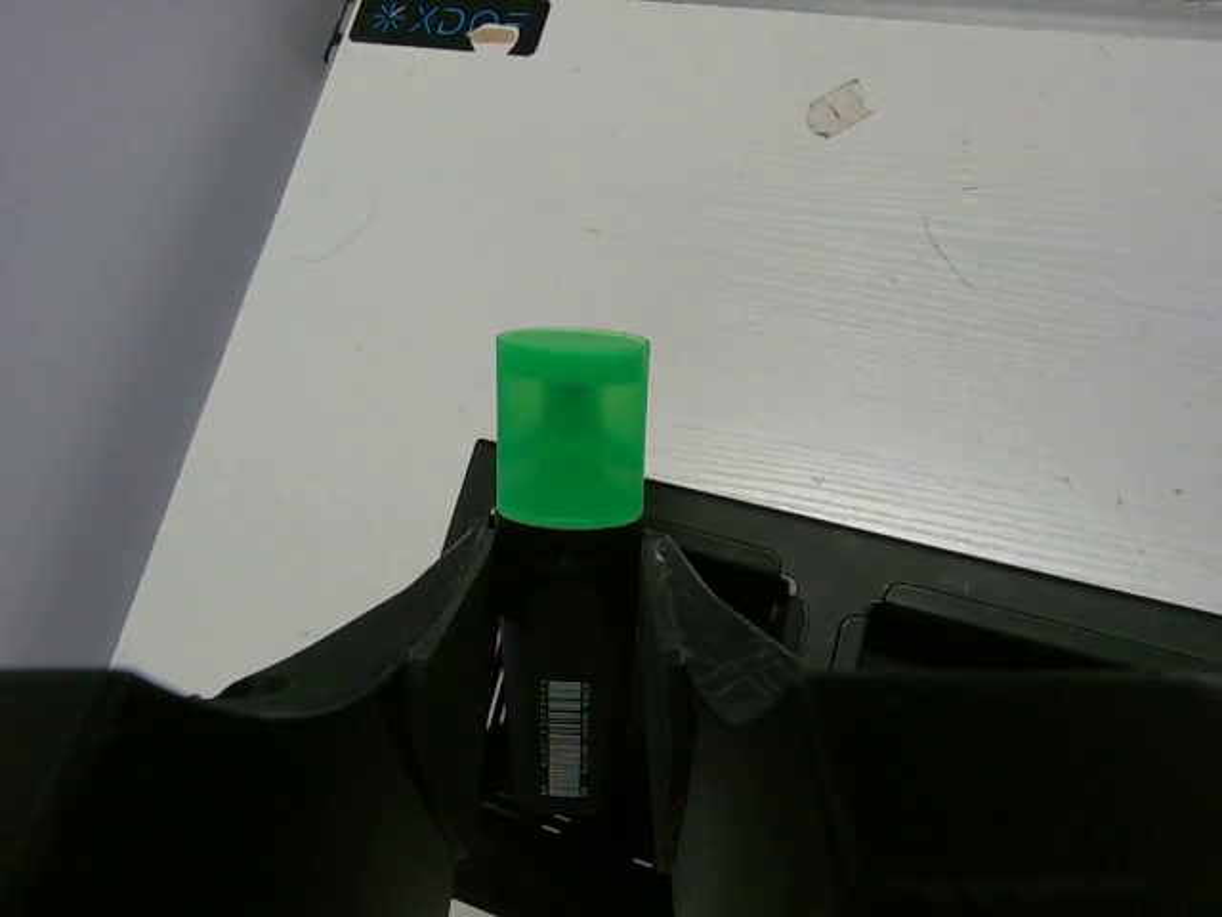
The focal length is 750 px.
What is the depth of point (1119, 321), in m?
0.293
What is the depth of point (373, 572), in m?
0.333
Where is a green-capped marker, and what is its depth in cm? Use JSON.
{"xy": [569, 383], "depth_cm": 12.6}
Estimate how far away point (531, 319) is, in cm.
34.6
